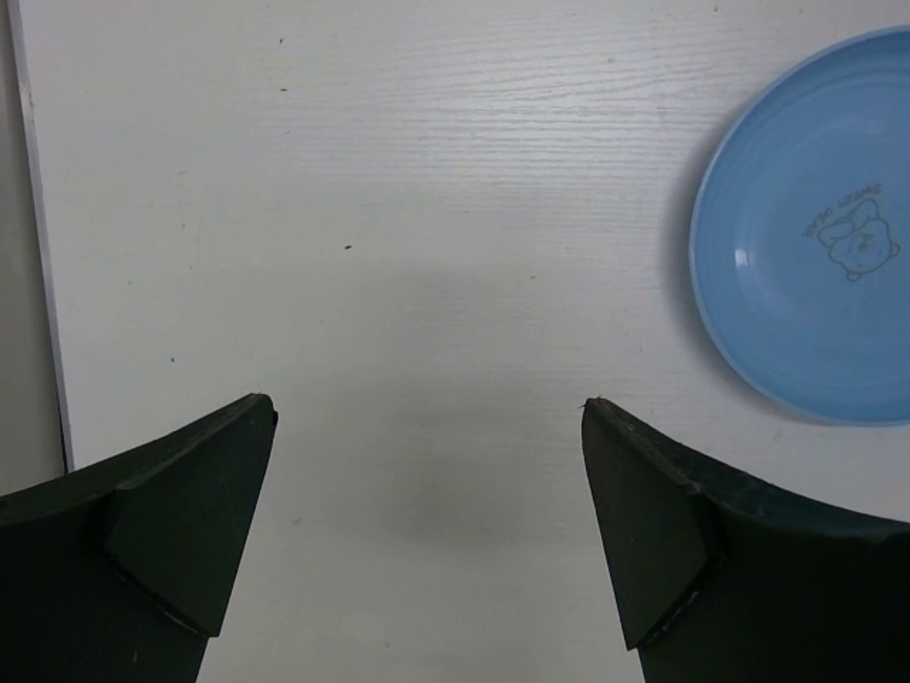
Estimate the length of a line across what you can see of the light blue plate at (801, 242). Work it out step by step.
True size ≈ 17.9 cm
Edge pixels: (799, 66), (799, 410)
Size in pixels = 410 - 66 = 344 px
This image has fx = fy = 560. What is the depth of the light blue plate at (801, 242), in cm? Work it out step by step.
Distance from the camera = focal length · true size / size in pixels = 560 · 17.9 / 344 = 29.1 cm
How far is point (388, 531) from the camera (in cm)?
36.1
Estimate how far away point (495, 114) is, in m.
0.308
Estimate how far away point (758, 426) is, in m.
0.326
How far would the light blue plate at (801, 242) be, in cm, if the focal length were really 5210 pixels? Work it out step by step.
Distance from the camera = focal length · true size / size in pixels = 5210 · 17.9 / 344 = 271.1 cm
